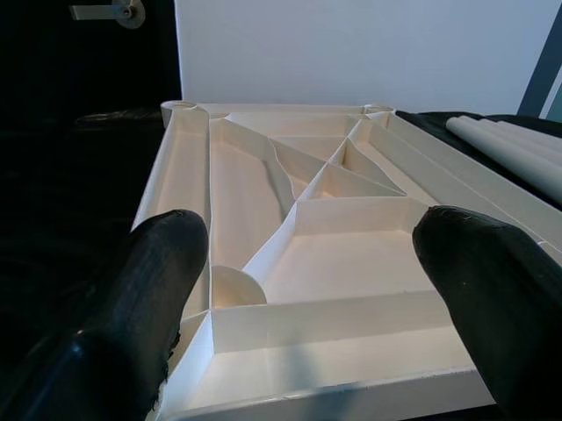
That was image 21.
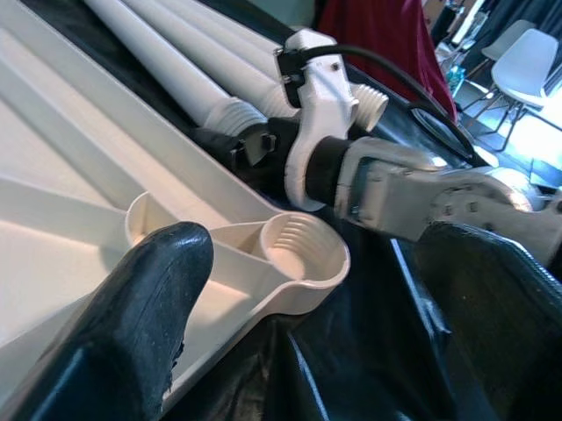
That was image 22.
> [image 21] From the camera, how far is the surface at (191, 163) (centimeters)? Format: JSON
{"answer_cm": 39.5}
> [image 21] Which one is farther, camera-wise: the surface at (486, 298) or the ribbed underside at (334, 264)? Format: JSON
{"answer": "ribbed underside at (334, 264)"}
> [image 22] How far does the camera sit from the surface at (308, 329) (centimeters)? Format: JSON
{"answer_cm": 18.7}
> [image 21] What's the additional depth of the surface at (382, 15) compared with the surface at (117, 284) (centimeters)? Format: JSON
{"answer_cm": 61.9}
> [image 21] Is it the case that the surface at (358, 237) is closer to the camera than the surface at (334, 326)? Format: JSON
{"answer": false}
